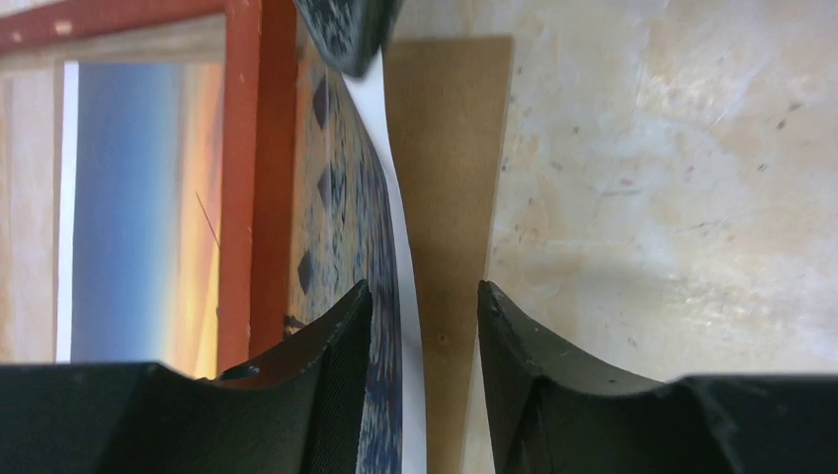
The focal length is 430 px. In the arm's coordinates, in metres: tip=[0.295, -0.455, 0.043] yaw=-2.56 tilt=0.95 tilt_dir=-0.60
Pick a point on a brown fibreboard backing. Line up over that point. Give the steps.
Brown fibreboard backing: pixel (446, 76)
Spot straight below the gripper: (451, 285)
Offset right in the image ≈ -0.001 m
Offset up in the image ≈ 0.081 m
Image right, in the arm's axes = (cos(yaw), sin(yaw)) = (cos(-2.56), sin(-2.56)) = (-0.836, -0.549)
Image up, in the arm's axes = (-sin(yaw), cos(yaw)) = (0.549, -0.836)
Move = offset right · image right + offset up · image up = -0.001 · (-0.836, -0.549) + 0.081 · (0.549, -0.836) = (0.045, -0.067) m
New position = tip + move = (0.295, -0.455) + (0.045, -0.067) = (0.340, -0.522) m
Distance to move = √(0.045² + (-0.067)²) = 0.081 m
Lined up before the move (within 0.02 m)? 0.081 ≥ 0.02, so no
